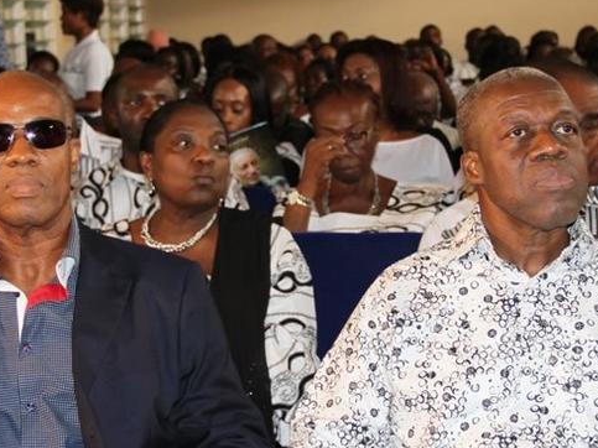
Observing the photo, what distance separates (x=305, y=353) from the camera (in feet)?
11.5

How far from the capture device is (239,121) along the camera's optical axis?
20.3 ft

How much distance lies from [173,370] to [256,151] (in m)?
3.26

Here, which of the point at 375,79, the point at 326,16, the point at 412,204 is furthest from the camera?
the point at 326,16

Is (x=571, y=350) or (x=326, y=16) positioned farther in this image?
(x=326, y=16)

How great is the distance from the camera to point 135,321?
2.43 metres

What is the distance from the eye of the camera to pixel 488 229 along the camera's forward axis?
2.54 metres

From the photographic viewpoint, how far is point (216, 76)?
674cm

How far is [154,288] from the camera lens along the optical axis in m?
2.47

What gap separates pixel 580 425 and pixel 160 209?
183cm

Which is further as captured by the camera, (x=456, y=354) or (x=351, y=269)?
(x=351, y=269)

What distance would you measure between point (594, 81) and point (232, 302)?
3.65ft

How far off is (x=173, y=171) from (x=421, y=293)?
1.51 meters

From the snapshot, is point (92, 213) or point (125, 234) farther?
point (92, 213)

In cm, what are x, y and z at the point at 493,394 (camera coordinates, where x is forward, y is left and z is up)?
(236, -34, -30)

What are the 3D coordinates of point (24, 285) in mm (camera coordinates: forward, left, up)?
(2562, 531, -118)

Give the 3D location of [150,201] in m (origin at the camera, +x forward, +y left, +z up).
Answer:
(4.73, 0.53, 0.08)

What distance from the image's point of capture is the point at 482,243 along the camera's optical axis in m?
2.48

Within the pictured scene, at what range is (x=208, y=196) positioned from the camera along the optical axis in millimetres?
3771

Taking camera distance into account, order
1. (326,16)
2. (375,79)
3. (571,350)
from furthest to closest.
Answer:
(326,16) > (375,79) > (571,350)

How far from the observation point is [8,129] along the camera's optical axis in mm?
2542

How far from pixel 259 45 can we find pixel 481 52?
2.07 meters

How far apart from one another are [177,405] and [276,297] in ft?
3.52
